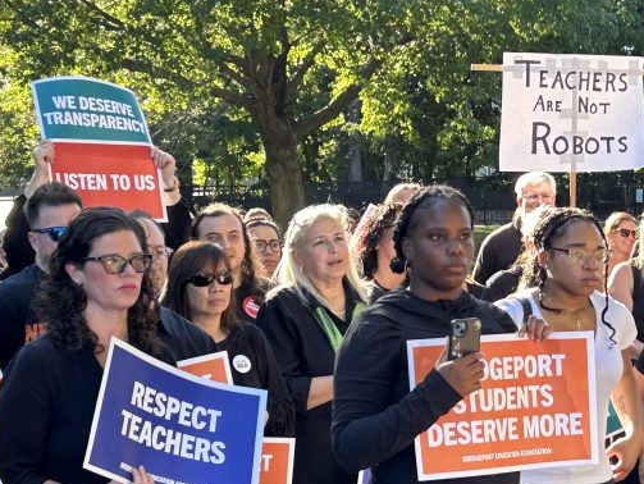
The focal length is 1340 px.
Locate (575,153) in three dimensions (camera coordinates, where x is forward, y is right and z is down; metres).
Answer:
(9.91, 1.89, -0.67)

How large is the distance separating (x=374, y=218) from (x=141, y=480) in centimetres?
169

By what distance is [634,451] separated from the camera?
223 inches

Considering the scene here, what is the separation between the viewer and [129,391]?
3998mm

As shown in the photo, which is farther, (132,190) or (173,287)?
(132,190)

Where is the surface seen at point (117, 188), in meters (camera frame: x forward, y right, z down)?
(7.17, -1.07, -0.28)

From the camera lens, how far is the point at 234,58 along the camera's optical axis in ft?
92.0

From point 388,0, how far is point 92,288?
20767 mm

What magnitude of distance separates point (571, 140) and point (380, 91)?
2039cm

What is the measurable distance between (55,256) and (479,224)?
108 ft

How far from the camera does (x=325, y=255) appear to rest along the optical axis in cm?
600

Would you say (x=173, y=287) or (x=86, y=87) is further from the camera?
(x=86, y=87)

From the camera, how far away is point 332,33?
25409 mm

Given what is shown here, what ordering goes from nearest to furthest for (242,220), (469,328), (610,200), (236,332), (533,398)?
(469,328)
(533,398)
(236,332)
(242,220)
(610,200)

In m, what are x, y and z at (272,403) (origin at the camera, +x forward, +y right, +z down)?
(5.44, -0.20, 0.65)

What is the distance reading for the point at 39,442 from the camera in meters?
3.99

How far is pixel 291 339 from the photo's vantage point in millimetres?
6003

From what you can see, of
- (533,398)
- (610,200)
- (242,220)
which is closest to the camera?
(533,398)

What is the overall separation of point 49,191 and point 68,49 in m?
21.5

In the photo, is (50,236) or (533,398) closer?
(533,398)

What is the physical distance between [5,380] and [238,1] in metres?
21.9

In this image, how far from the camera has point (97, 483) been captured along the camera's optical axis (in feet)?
13.2

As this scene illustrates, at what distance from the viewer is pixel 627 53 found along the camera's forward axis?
2824 cm
